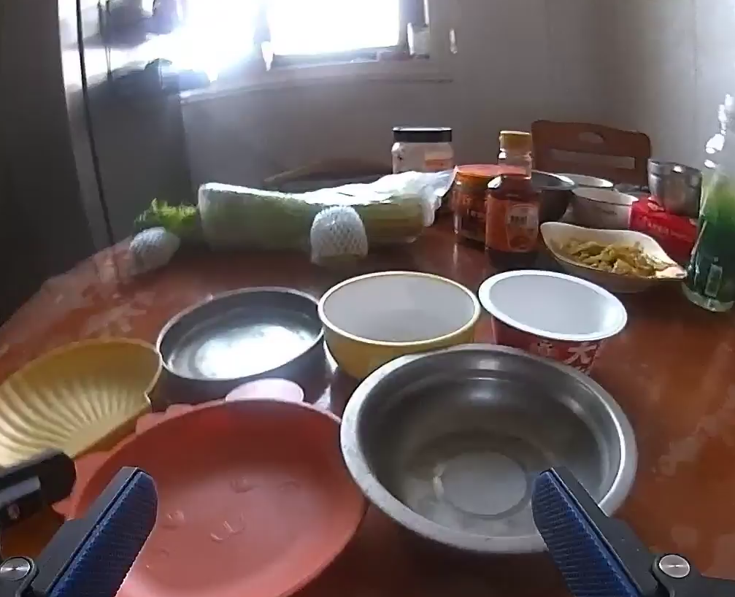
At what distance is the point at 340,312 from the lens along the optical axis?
33.2 centimetres

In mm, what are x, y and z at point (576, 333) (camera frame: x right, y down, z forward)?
(164, 24, 324)

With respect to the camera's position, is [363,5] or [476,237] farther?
[363,5]

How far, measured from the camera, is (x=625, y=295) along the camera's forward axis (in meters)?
0.42

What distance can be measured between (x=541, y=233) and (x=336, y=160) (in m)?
1.04

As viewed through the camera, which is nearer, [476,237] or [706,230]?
[706,230]

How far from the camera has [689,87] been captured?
91.8cm

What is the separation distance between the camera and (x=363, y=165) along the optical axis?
1424mm

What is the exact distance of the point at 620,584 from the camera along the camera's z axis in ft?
0.20

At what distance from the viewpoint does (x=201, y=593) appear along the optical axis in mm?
157

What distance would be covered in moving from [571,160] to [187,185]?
4.105 ft

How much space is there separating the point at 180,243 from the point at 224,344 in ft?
0.86

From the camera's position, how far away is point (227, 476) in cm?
22.3

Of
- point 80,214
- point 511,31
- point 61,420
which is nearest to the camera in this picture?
point 61,420

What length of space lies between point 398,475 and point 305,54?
1.52 meters

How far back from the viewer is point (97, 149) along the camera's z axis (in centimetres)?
90.2

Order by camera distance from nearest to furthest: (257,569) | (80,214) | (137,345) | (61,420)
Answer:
(257,569) < (61,420) < (137,345) < (80,214)

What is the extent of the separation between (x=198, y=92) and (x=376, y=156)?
65.9 centimetres

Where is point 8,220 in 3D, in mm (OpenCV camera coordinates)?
(-918, -228, 879)

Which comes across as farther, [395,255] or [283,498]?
[395,255]

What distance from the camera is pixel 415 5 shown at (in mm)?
1321

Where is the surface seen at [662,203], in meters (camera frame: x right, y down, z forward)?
(0.386, -0.132, 0.492)

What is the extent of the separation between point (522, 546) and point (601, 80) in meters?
1.68
